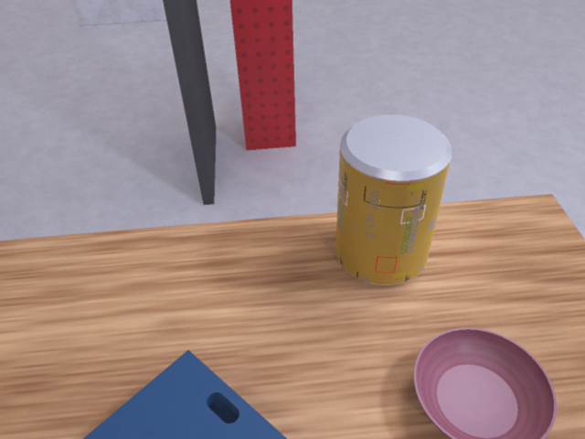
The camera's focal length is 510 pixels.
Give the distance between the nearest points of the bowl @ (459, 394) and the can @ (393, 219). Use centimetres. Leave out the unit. 5.8
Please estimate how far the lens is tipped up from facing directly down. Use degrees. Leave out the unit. 47
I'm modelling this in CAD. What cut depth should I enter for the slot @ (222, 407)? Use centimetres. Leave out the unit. 1.0
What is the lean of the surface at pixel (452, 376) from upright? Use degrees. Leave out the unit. 90
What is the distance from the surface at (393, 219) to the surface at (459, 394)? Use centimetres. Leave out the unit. 11.9
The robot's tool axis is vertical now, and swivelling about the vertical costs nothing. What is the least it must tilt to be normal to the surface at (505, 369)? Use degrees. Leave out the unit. 38
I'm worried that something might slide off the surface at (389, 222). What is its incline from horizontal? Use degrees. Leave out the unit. 90
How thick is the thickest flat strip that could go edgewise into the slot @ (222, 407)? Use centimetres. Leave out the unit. 1.1
